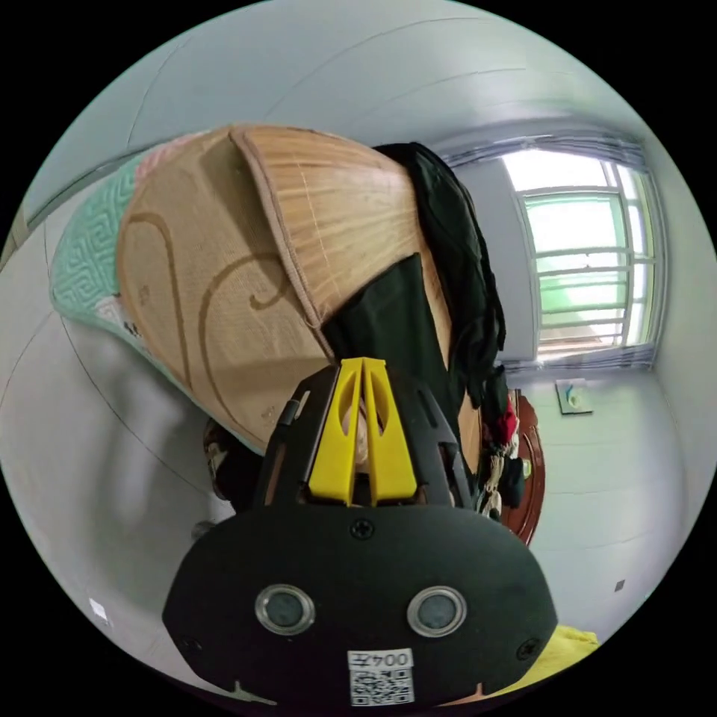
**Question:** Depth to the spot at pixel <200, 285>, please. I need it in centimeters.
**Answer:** 15.8 cm

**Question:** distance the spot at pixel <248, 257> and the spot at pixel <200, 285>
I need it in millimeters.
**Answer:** 55 mm

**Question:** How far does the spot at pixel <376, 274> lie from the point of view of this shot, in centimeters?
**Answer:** 29.2 cm

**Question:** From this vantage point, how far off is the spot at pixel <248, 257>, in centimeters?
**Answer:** 16.0 cm

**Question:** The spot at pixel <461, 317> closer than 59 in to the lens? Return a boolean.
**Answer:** True

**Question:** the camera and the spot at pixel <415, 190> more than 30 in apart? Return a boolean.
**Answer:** False

